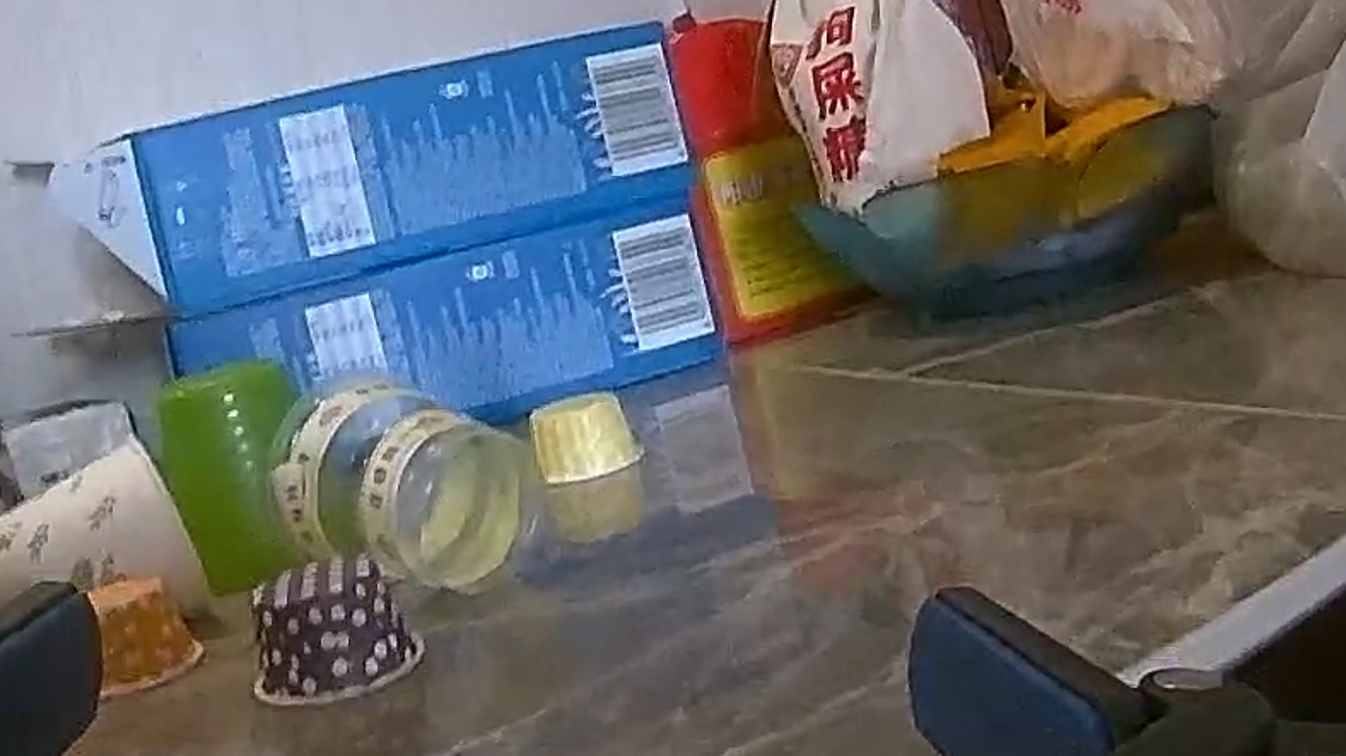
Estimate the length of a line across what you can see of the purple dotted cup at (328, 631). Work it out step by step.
Physical span ≈ 4.2 cm
Opposite edges: (255, 649), (403, 614)
Span in the image = √((403 − 255)² + (649 − 614)²) = 152 px
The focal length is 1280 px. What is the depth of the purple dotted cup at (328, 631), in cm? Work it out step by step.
Distance = focal length × physical span ÷ span in the image = 1280 × 4.2 ÷ 152 = 35.4 cm
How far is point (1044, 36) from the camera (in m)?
0.603
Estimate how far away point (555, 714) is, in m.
0.282
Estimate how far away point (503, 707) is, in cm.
29.5
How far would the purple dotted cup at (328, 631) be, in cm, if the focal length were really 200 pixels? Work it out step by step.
Distance = focal length × physical span ÷ span in the image = 200 × 4.2 ÷ 152 = 5.5 cm
